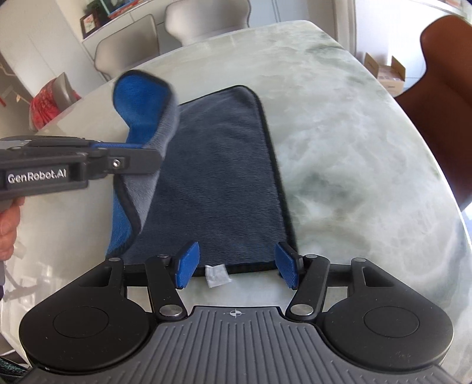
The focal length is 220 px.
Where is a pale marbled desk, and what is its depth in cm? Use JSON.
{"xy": [354, 147], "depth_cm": 22.6}
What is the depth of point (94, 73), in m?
1.20
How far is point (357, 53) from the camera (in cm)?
96.9
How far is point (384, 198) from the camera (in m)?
0.19
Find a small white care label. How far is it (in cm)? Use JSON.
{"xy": [217, 275], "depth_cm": 18.9}
